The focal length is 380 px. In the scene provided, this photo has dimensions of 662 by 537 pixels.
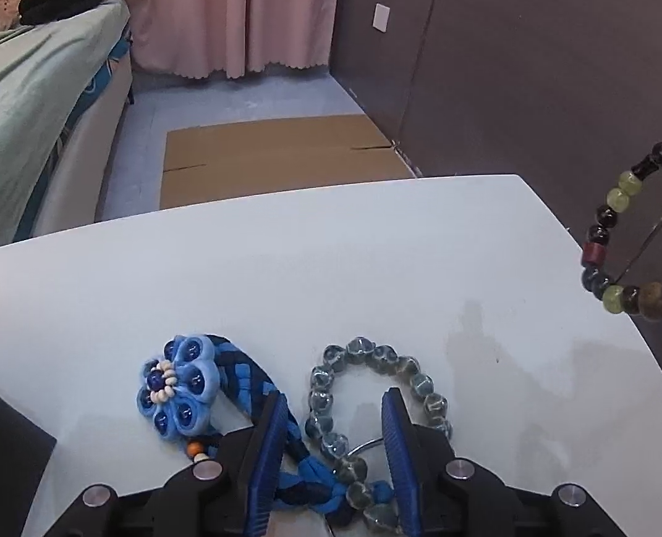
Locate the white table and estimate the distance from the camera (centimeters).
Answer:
[88,310], 14.5 centimeters

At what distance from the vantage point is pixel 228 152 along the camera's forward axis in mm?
1046

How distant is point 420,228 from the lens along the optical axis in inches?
7.84

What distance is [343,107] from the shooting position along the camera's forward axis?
1313 millimetres

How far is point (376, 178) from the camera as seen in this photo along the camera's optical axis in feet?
3.316

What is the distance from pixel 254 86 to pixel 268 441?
1.563 m

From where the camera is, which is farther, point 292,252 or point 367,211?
point 367,211

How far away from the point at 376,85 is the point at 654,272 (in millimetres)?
1024

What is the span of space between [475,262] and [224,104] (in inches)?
52.26

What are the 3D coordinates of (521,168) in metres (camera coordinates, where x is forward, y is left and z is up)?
(0.666, -0.373, 0.205)

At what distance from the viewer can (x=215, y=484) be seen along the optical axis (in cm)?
6.6

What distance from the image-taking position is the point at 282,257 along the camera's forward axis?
17.6 cm

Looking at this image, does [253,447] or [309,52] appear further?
[309,52]

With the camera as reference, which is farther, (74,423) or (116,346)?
(116,346)

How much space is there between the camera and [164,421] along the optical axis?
11.0 cm

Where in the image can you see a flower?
[188,384]

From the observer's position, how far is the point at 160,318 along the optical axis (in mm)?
147

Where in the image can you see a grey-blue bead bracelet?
(379, 378)

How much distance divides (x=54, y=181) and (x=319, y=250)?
0.563 meters

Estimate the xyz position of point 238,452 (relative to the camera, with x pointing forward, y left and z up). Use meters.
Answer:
(0.081, 0.022, -0.044)
